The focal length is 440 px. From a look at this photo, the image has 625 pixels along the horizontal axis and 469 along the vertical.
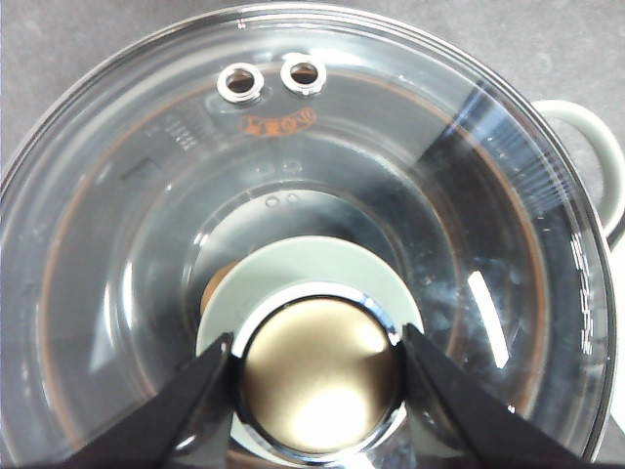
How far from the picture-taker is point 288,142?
0.23 meters

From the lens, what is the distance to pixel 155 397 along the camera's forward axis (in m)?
0.09

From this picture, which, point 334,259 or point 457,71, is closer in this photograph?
point 334,259

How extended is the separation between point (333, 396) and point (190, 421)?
0.130ft

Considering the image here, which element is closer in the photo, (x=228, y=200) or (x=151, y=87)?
(x=151, y=87)

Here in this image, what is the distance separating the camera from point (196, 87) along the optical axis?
0.540 feet

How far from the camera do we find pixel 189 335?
26.4 centimetres

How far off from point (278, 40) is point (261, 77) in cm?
1.5

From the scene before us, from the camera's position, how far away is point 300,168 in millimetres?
256

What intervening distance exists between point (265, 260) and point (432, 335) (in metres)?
0.16

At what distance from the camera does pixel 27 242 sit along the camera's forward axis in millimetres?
166

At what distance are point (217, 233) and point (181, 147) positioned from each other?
87 mm

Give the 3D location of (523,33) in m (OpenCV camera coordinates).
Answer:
(0.144, -0.145, 0.324)

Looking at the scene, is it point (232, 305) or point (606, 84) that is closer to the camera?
point (232, 305)

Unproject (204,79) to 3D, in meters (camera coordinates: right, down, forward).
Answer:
(-0.044, -0.057, 0.164)

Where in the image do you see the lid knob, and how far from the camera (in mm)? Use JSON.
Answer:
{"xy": [318, 376], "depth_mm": 110}

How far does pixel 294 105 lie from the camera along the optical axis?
180 mm

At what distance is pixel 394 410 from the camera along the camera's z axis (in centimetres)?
11.5
